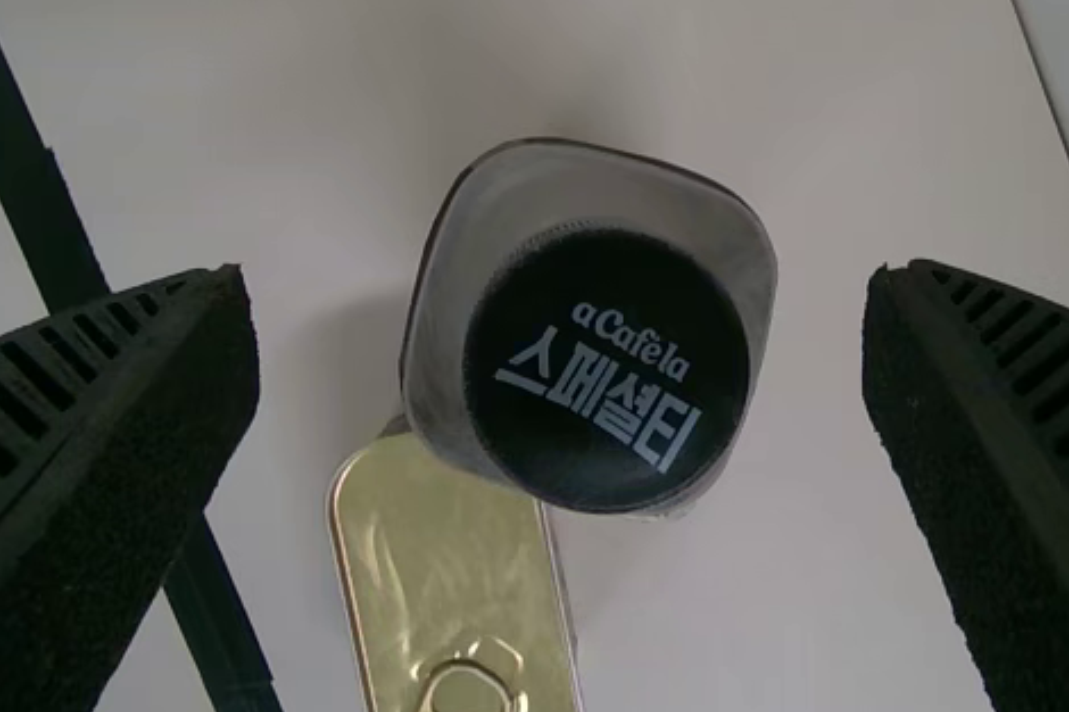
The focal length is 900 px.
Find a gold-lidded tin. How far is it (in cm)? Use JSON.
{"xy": [444, 551], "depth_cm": 23.4}
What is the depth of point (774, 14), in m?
0.287
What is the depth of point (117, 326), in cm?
9.8
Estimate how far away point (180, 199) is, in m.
0.273
